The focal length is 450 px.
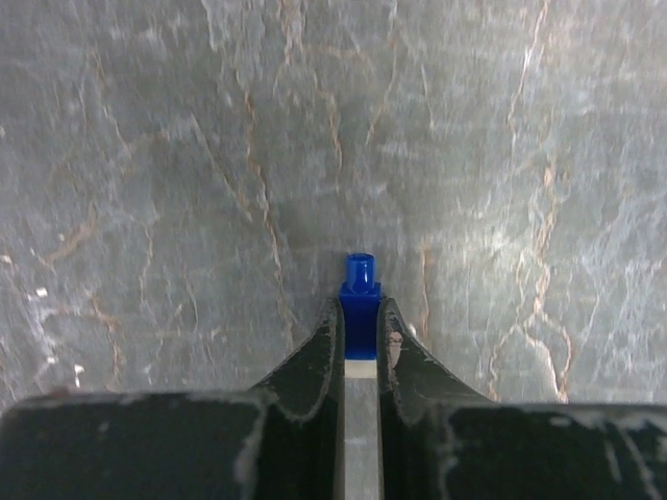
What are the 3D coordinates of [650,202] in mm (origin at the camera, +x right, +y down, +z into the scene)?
(97, -15, 130)

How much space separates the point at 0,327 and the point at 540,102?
0.199 meters

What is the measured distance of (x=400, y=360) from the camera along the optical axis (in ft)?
0.298

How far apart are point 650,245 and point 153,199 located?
15.9 cm

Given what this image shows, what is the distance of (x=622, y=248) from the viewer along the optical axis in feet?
0.444

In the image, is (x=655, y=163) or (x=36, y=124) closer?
(x=655, y=163)

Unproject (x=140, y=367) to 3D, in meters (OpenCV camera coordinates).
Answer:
(-0.070, 0.043, 0.170)

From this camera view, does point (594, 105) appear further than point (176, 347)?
No

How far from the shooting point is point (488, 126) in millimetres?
129

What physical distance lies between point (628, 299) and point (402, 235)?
7.8 cm

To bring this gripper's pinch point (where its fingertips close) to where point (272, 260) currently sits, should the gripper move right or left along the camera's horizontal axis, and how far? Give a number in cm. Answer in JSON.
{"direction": "left", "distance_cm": 3.0}

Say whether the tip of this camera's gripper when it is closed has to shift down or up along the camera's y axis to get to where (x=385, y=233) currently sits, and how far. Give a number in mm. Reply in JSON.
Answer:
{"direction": "up", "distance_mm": 24}

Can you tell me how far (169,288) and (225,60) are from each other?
77 mm

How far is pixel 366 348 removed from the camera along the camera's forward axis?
0.104m

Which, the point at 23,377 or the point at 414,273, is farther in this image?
the point at 23,377

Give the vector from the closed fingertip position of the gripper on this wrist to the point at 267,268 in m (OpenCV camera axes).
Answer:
(-0.032, -0.013, 0.003)

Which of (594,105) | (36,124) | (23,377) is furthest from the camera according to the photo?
(23,377)

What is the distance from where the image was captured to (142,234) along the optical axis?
0.154 metres

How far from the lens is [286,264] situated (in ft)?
0.494

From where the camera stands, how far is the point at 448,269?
5.68 inches

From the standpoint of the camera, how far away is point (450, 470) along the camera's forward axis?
30 millimetres

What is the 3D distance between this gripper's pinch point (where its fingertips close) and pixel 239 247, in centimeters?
4.6

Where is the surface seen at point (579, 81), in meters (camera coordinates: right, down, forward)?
(0.070, -0.048, 0.122)

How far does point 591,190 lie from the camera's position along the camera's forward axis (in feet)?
0.430

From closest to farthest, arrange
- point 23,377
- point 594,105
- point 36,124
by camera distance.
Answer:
1. point 594,105
2. point 36,124
3. point 23,377

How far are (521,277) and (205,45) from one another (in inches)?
4.71

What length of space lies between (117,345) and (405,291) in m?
0.106
